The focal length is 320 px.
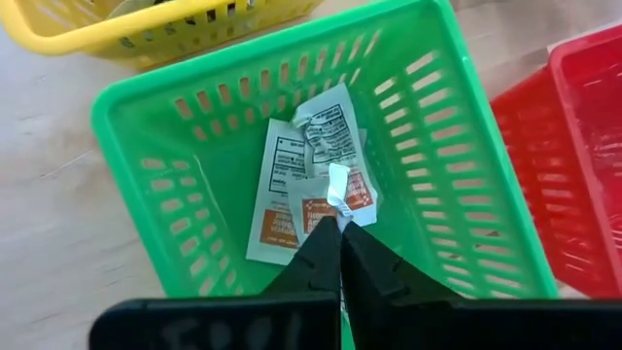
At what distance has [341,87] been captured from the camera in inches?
5.47

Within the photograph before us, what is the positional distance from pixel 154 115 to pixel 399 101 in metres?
0.098

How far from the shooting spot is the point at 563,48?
113 mm

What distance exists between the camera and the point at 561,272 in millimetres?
148

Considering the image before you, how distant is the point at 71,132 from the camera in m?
0.132

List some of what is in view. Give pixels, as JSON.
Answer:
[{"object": "small white packet", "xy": [338, 185]}]

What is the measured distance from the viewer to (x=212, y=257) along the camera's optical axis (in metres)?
0.119

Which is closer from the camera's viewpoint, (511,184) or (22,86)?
(511,184)

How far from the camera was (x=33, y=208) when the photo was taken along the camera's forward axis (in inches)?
5.07

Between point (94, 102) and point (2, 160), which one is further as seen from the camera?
point (2, 160)

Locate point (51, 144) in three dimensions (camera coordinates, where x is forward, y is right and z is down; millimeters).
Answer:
(130, -110, -14)

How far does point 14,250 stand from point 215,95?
0.109 m

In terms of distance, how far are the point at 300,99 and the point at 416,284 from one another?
0.098m

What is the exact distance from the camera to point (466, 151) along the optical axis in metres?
0.116

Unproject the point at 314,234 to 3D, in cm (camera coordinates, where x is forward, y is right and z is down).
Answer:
(9.1, 0.0, 1.6)

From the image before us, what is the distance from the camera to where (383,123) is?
0.154m

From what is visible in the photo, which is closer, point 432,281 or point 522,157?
point 432,281

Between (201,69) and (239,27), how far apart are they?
50 mm
